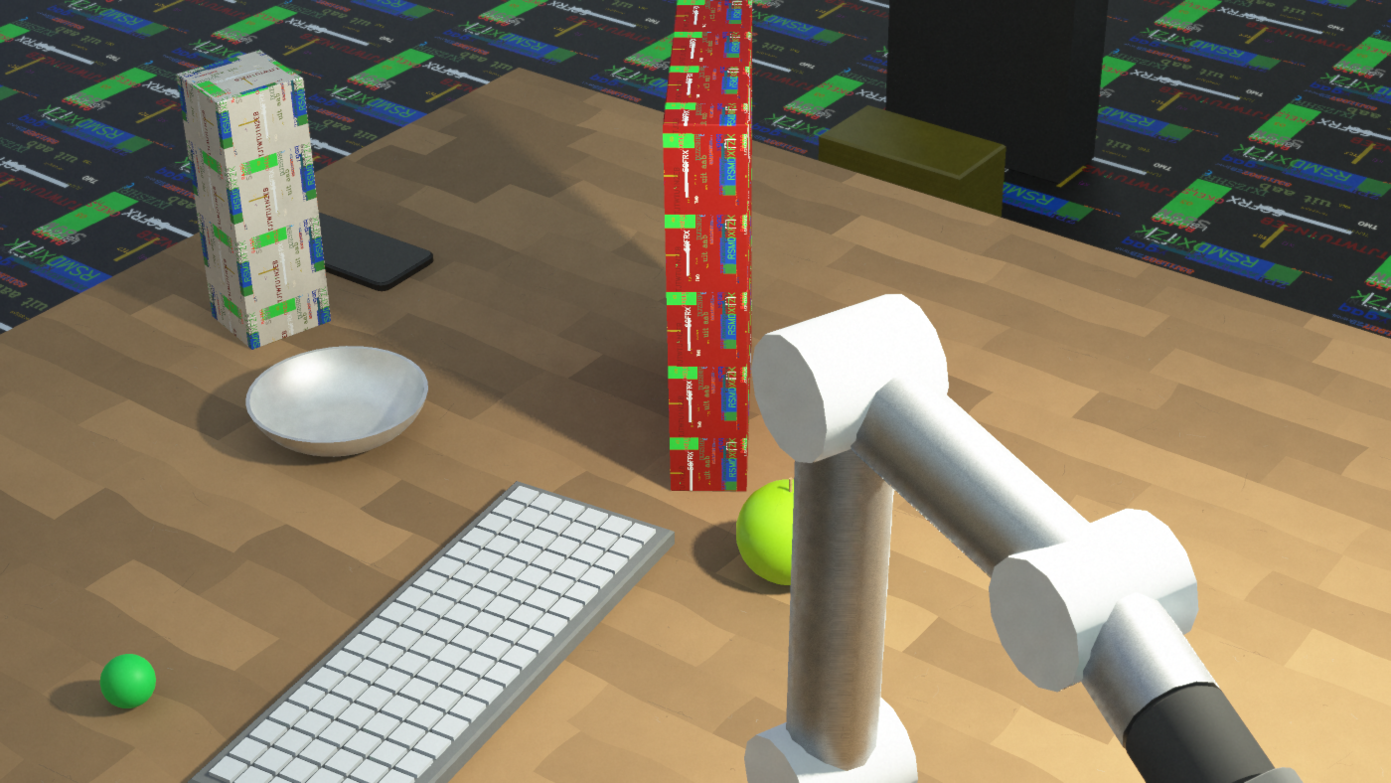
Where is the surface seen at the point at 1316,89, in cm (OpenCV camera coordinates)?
(113.1, -54.9, 404.3)

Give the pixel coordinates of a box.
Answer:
(255, 197)

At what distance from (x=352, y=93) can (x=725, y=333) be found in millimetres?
2687

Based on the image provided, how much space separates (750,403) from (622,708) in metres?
0.364

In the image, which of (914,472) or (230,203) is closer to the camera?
(914,472)

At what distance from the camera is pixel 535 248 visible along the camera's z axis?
1.903 m

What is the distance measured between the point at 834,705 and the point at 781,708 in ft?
0.928

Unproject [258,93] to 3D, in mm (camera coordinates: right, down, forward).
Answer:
(-328, -224, 1670)

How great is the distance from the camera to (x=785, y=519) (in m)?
1.459

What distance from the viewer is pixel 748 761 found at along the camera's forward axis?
1171mm

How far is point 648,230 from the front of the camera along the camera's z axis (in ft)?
6.330

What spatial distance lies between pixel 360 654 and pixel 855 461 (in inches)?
19.72

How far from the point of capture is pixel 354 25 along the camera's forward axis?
4.350 metres

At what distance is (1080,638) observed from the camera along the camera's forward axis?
0.946 metres

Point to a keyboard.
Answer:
[450,648]

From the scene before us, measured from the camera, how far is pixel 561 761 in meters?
1.352

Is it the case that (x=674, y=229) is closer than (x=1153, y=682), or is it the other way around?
(x=1153, y=682)

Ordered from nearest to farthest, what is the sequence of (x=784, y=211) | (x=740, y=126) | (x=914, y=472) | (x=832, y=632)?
1. (x=914, y=472)
2. (x=832, y=632)
3. (x=740, y=126)
4. (x=784, y=211)

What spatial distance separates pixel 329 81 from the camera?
4.125 m
